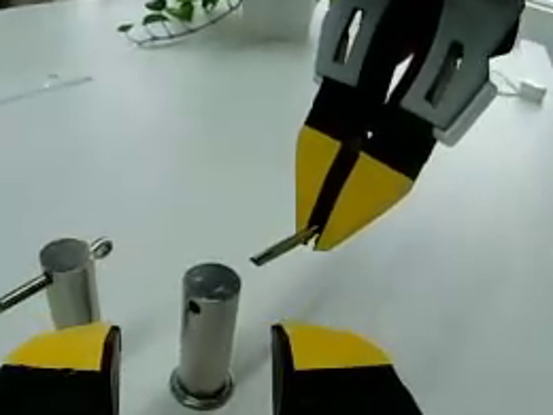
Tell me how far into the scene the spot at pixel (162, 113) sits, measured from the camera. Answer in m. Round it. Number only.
0.42

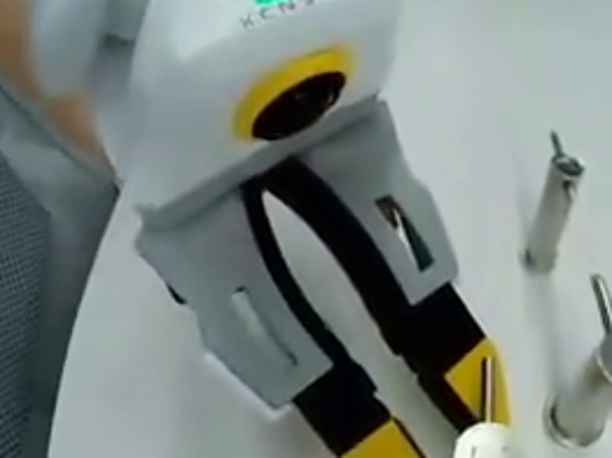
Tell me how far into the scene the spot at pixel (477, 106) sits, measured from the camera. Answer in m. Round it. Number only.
0.29

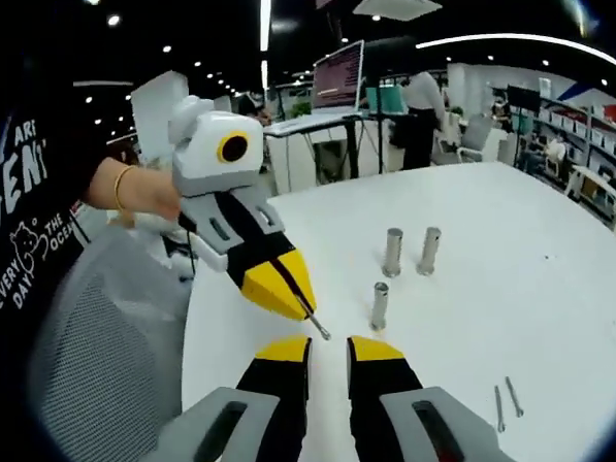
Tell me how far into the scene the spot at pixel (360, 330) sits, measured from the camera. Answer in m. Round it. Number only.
0.21

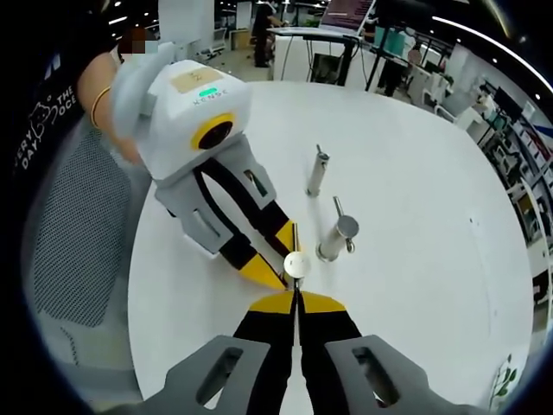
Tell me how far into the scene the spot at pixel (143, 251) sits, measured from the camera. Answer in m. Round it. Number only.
0.17

